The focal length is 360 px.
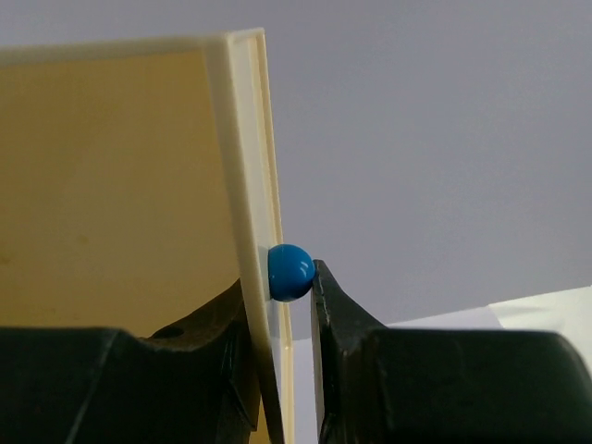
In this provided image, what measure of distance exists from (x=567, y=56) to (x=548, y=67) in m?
0.029

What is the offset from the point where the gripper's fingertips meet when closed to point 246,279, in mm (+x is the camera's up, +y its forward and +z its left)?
(4, -60, 9)

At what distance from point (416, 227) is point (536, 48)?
0.326 metres

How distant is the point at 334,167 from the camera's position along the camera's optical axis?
1.852 feet

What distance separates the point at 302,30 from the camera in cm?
43.9

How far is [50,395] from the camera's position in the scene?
1.21 inches

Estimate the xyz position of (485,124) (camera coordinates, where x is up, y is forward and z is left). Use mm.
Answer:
(149, 561, -283)

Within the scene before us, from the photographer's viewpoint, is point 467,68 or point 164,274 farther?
point 467,68

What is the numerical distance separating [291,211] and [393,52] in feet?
0.910

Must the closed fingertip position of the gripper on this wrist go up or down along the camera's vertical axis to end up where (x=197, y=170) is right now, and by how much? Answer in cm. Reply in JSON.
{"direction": "up", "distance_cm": 3.9}

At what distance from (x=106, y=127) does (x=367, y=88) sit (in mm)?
418

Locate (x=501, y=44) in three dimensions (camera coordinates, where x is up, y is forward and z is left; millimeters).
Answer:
(238, 488, -269)

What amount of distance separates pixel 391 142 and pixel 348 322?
0.506 m

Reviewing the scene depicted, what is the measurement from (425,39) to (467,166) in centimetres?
23.1

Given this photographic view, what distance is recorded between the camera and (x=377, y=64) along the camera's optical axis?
479 millimetres

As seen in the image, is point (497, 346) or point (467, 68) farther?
point (467, 68)

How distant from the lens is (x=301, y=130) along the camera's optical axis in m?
0.517

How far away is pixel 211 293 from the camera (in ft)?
0.575

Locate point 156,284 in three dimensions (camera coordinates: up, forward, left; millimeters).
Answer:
(-32, 177, 72)

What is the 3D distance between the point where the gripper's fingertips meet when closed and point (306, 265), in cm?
3.0

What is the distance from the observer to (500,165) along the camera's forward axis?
618 millimetres

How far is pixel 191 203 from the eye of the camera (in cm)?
16.0

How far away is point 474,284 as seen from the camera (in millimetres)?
823

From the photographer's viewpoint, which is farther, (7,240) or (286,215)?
(286,215)

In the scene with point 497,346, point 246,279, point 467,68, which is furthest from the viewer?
point 467,68

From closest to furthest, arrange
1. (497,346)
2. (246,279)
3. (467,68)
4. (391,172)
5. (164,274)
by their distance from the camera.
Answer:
(497,346) → (246,279) → (164,274) → (467,68) → (391,172)

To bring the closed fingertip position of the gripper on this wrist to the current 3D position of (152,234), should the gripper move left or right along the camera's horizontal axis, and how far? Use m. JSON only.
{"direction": "left", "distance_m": 0.065}
